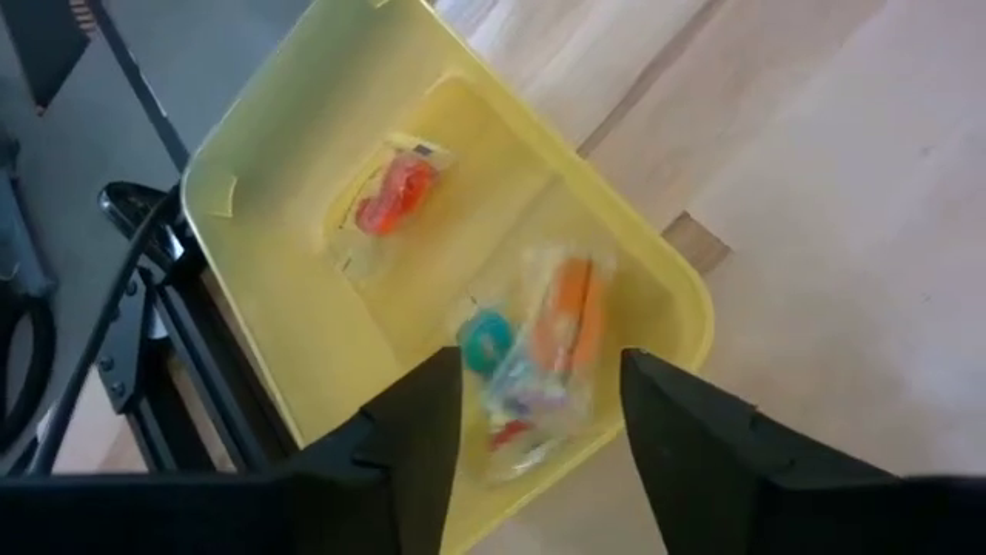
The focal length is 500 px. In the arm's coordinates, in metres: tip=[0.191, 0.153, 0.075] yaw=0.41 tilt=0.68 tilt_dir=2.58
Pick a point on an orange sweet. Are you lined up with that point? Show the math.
Orange sweet: at (563, 315)
Spot straight below the gripper: (618, 374)
Gap right in the image ≈ -0.015 m
Gap up in the image ≈ 0.021 m
Image right, in the arm's axes = (cos(yaw), sin(yaw)) = (cos(0.41), sin(0.41)) = (0.917, 0.399)
Image up, in the arm's axes = (-sin(yaw), cos(yaw)) = (-0.399, 0.917)
Move = gap right × image right + gap up × image up = -0.015 × (0.917, 0.399) + 0.021 × (-0.399, 0.917) = (-0.022, 0.013) m
New position = tip + move = (0.191, 0.153) + (-0.022, 0.013) = (0.169, 0.166) m
Length of the move = √((-0.022)² + 0.013²) = 0.026 m
Lined up (within 0.02 m)? 0.026 ≥ 0.02, so no
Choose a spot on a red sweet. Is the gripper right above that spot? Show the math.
Red sweet: at (392, 195)
Spot straight below the gripper: (618, 374)
Gap right in the image ≈ -0.094 m
Gap up in the image ≈ 0.080 m
Image right, in the arm's axes = (cos(yaw), sin(yaw)) = (cos(0.41), sin(0.41)) = (0.917, 0.399)
Image up, in the arm's axes = (-sin(yaw), cos(yaw)) = (-0.399, 0.917)
Move = gap right × image right + gap up × image up = -0.094 × (0.917, 0.399) + 0.080 × (-0.399, 0.917) = (-0.118, 0.036) m
New position = tip + move = (0.191, 0.153) + (-0.118, 0.036) = (0.073, 0.189) m
Length of the move = √((-0.118)² + 0.036²) = 0.123 m
Lined up (within 0.02 m)? 0.123 ≥ 0.02, so no
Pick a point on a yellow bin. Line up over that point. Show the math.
Yellow bin: at (293, 170)
Spot straight below the gripper: (618, 374)
Gap right in the image ≈ -0.137 m
Gap up in the image ≈ 0.093 m
Image right, in the arm's axes = (cos(yaw), sin(yaw)) = (cos(0.41), sin(0.41)) = (0.917, 0.399)
Image up, in the arm's axes = (-sin(yaw), cos(yaw)) = (-0.399, 0.917)
Move = gap right × image right + gap up × image up = -0.137 × (0.917, 0.399) + 0.093 × (-0.399, 0.917) = (-0.163, 0.031) m
New position = tip + move = (0.191, 0.153) + (-0.163, 0.031) = (0.028, 0.184) m
Length of the move = √((-0.163)² + 0.031²) = 0.166 m
Already lined up (within 0.02 m)? 0.166 ≥ 0.02, so no
